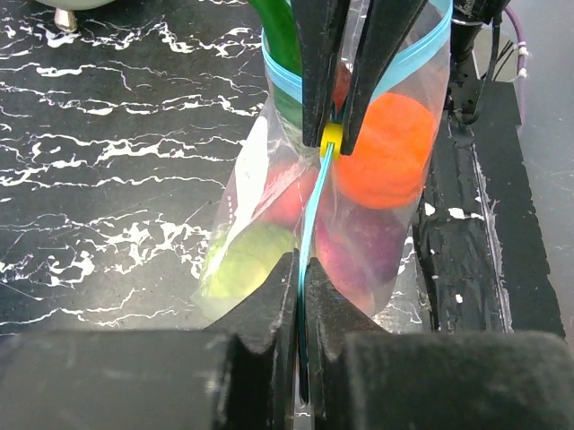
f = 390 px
Looking at point (x=107, y=116) and point (x=46, y=393), what sits nearer the lens is point (x=46, y=393).
Comparing how far point (x=571, y=262) and point (x=72, y=93) are from the camera, the farther is point (x=72, y=93).
The camera sees point (x=452, y=191) at a depth of 15.9 in.
Measured from the camera, point (x=452, y=272) is 14.5 in away.
From the viewpoint of this photo, point (x=4, y=168) is 16.4 in away.
distance from point (x=452, y=272) to point (x=72, y=93) is roughly 18.1 in
